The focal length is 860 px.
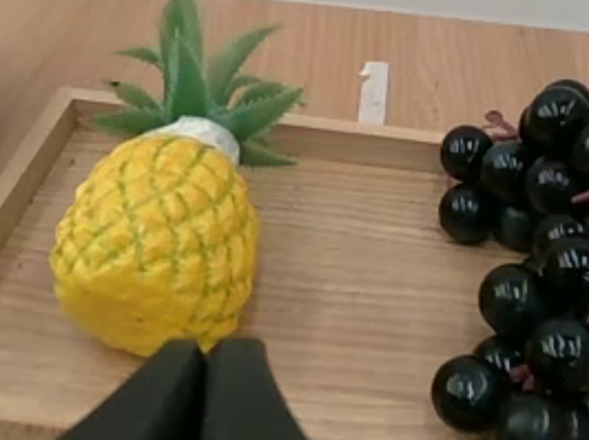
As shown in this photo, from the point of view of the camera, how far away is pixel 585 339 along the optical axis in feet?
0.749

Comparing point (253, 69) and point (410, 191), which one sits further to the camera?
point (253, 69)

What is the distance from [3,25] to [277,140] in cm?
18.6

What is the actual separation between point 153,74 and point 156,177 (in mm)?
179

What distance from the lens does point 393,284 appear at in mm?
298

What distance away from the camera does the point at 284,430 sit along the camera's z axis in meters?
0.090

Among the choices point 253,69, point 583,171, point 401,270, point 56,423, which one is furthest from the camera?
point 253,69

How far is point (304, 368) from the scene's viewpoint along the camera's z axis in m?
0.270

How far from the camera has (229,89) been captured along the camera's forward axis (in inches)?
12.20

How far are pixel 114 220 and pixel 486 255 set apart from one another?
140 mm

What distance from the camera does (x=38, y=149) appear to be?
32.4 centimetres

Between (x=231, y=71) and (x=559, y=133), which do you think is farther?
(x=231, y=71)

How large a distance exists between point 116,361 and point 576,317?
0.137 m

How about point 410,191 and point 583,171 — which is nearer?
point 583,171

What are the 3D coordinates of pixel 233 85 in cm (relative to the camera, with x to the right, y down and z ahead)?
(-2.3, -5.1, 32.0)

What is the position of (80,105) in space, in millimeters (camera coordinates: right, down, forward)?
(-87, -48, 351)

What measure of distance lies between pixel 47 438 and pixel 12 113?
7.47 inches

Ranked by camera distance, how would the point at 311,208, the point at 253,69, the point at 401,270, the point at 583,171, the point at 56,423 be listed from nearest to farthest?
1. the point at 56,423
2. the point at 583,171
3. the point at 401,270
4. the point at 311,208
5. the point at 253,69

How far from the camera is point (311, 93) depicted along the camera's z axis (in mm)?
405

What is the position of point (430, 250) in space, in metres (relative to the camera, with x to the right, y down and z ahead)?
(0.049, 0.011, 0.312)

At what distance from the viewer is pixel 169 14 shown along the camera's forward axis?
0.960 ft

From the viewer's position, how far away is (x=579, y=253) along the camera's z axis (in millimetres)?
243

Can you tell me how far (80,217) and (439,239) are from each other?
0.442ft
